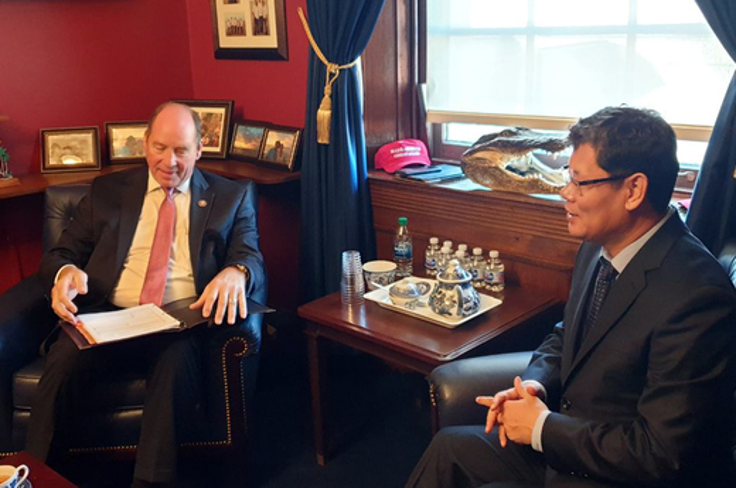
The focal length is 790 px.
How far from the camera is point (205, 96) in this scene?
366cm

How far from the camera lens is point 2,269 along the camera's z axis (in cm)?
321

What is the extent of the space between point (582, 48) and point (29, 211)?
2.24 metres

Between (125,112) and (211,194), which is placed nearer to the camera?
(211,194)

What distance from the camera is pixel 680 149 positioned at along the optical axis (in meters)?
2.45

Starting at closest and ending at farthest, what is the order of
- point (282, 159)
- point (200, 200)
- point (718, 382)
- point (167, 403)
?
point (718, 382)
point (167, 403)
point (200, 200)
point (282, 159)

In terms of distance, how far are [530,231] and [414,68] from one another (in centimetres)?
91

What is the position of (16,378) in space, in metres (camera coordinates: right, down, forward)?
(-1.03, 0.39, 2.31)

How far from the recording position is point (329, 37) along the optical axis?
9.38 feet

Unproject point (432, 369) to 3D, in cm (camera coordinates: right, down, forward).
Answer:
(17, 34, 210)

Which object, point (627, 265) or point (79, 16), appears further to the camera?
point (79, 16)

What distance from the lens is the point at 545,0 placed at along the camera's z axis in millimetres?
2628

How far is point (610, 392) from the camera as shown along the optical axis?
156 cm

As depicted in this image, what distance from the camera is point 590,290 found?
174 centimetres

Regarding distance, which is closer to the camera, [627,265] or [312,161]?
[627,265]

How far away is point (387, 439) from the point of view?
2.76 m

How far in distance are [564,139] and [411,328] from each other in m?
0.78

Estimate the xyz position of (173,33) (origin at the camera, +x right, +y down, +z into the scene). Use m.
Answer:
(-0.88, -0.95, 3.59)

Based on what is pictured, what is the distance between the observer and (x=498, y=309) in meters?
2.35

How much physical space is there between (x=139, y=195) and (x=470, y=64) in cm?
126

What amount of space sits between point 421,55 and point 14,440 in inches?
76.4

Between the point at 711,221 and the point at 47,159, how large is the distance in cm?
251

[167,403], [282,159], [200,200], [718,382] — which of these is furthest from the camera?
[282,159]
